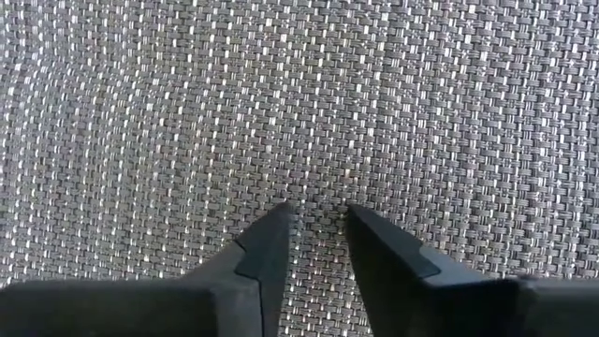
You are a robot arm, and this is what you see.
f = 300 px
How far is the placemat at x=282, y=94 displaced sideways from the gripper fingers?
0.017 m to the left

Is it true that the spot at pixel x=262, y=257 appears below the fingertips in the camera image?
yes

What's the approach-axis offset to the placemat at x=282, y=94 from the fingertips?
~0.020 m

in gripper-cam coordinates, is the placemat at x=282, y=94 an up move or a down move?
up

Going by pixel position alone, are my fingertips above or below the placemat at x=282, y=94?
below

